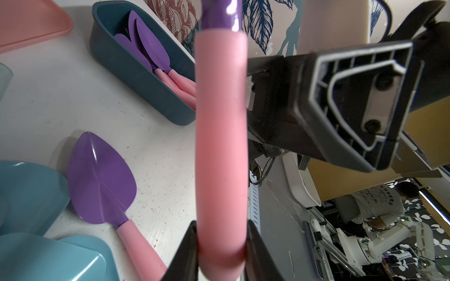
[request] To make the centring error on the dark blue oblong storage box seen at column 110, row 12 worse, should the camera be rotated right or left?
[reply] right
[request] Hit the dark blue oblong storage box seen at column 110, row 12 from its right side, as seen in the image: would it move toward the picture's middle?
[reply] no
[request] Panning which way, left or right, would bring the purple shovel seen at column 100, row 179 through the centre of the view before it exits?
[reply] left
